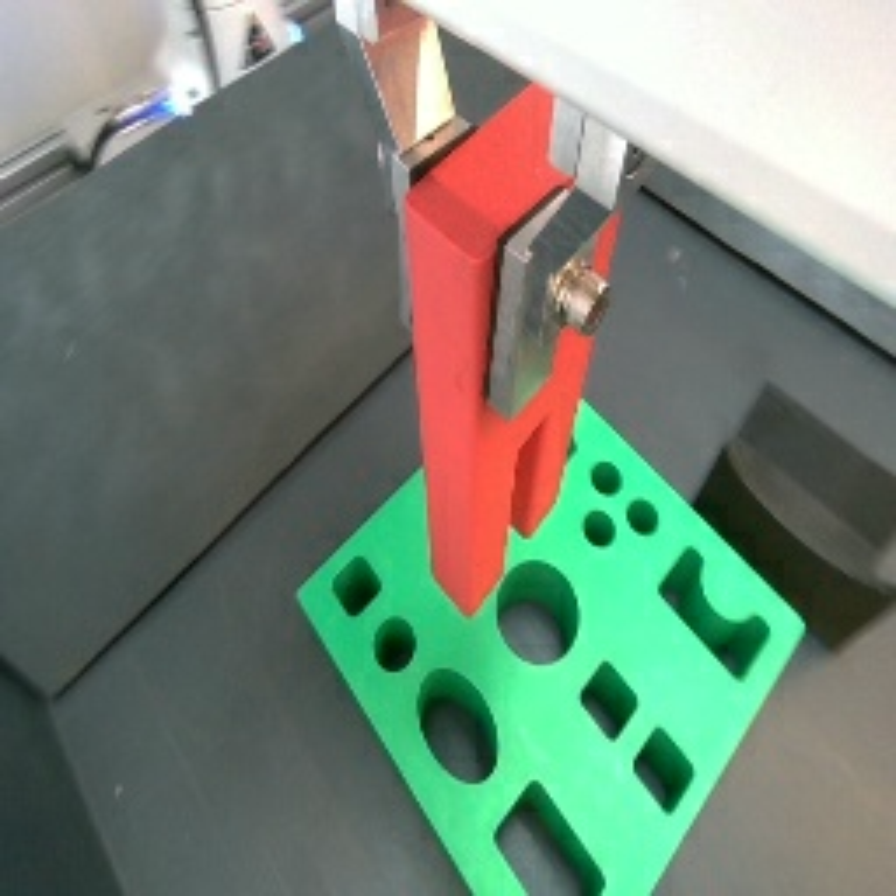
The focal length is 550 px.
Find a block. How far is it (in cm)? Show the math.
Position in the image: (561, 670)
Edges: (415, 800), (697, 518)
Size in pixels = sqrt((697 - 415)**2 + (800 - 518)**2) = 399 px
Physical size ~ 23.0 cm
Distance = focal length * physical size / size in pixels = 550 * 23.0 / 399 = 31.7 cm
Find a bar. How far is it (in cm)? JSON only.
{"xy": [474, 369], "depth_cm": 13.7}
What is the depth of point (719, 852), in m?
0.331
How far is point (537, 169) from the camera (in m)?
0.129
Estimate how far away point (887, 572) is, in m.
0.398
